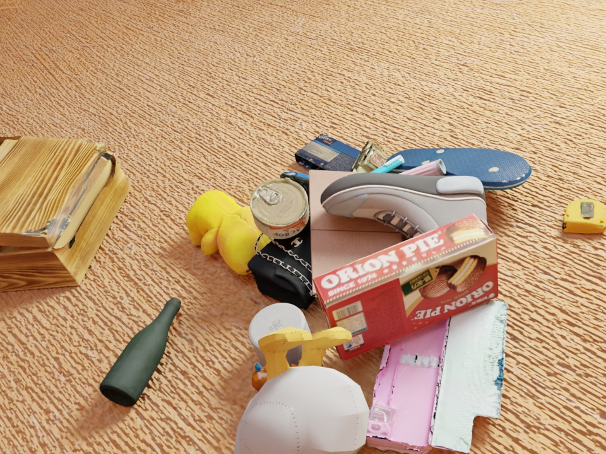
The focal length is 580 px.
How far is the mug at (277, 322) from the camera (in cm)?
81.7
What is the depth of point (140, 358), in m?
0.828
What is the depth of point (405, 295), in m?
0.732
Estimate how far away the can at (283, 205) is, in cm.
86.7
